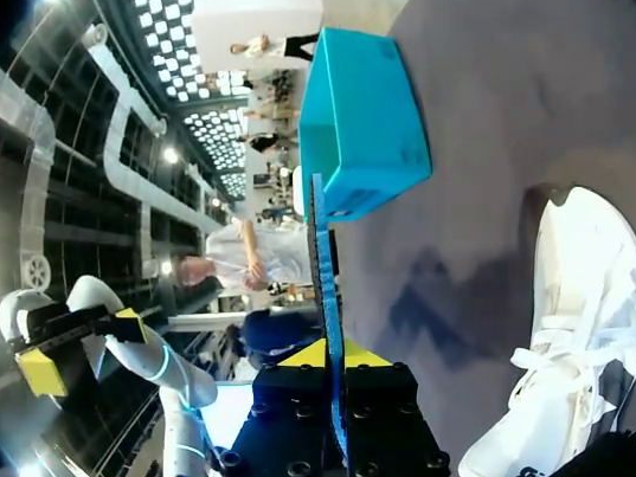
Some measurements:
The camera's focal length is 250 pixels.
Ranking the surface at x=173, y=98 and the surface at x=210, y=143 by distance from the camera, which comes out farther?
surface at x=210, y=143

Ranking the surface at x=400, y=186 and the surface at x=179, y=298 by distance from the camera, which comes out farther?
surface at x=179, y=298

Ranking the surface at x=515, y=340 and the surface at x=544, y=223 by distance from the camera, which comes out farther?
surface at x=515, y=340

Estimate depth: the surface at x=438, y=346. Use inches. Number only.
12.7

